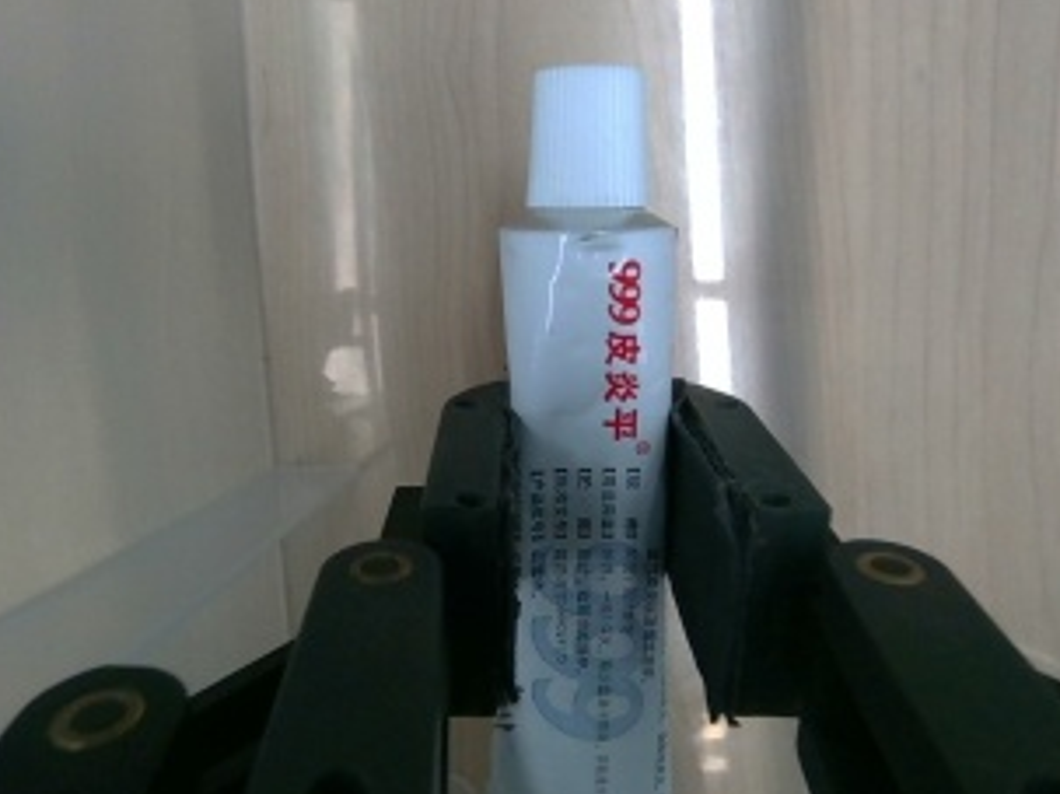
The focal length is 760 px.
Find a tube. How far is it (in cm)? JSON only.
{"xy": [589, 250], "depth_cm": 8.7}
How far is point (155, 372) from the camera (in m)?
0.14
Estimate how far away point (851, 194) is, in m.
0.13
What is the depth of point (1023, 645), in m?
0.14
